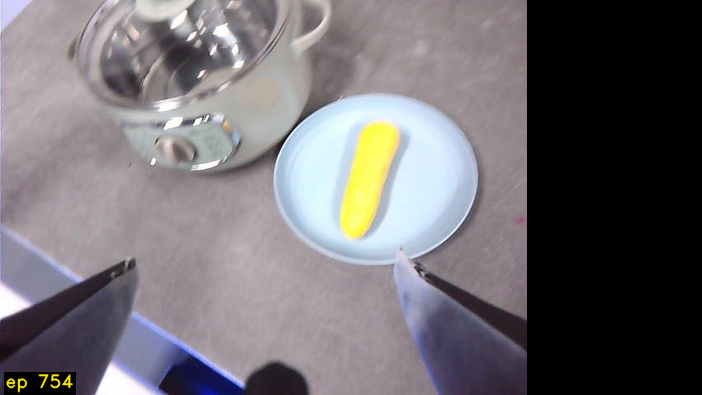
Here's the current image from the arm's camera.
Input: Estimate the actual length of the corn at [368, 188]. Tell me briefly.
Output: Probably 12.8 cm.
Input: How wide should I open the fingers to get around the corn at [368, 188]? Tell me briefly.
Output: I'd estimate 3.6 cm.
